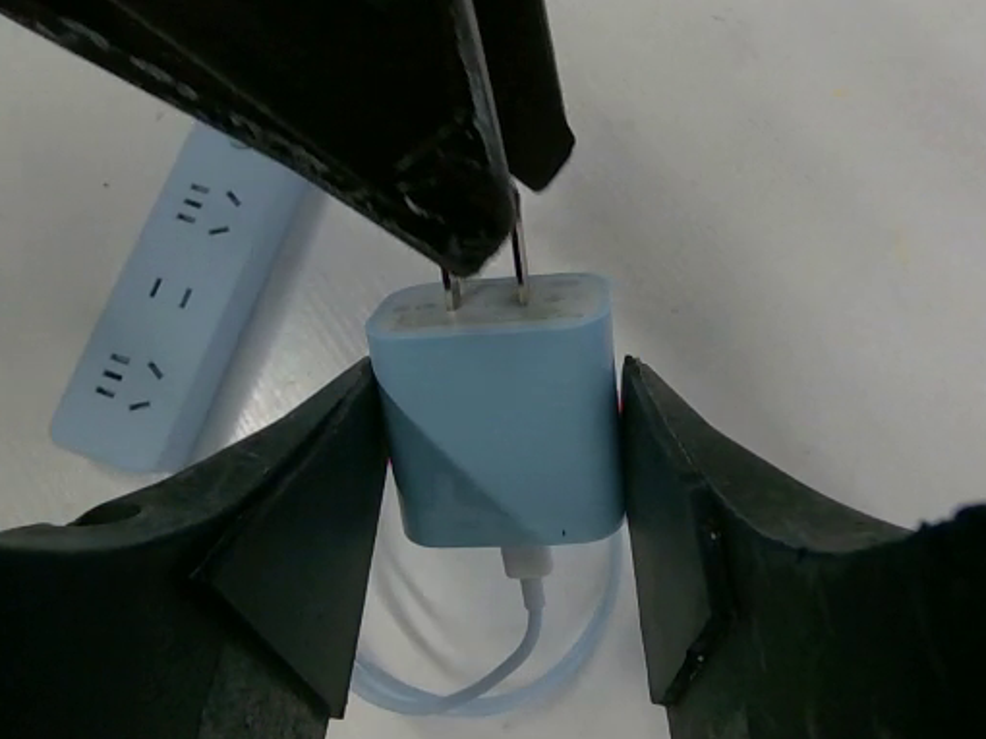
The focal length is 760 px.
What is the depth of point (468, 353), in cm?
12.0
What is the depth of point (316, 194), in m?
0.318
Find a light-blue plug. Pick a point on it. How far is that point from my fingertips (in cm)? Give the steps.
Where the fingertips would meet: at (504, 377), depth ≈ 14.9 cm
Light-blue plug: at (501, 424), depth ≈ 12.4 cm
Forward = object depth − fingertip depth = 12.4 − 14.9 = -2.5 cm
Right of the fingertips ≈ 0.0 cm
Down from the fingertips ≈ 0.5 cm
Total distance = √(forward² + right² + down²) = √((-2.5)² + 0.0² + 0.5²) = 2.5 cm
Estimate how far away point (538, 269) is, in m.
0.307
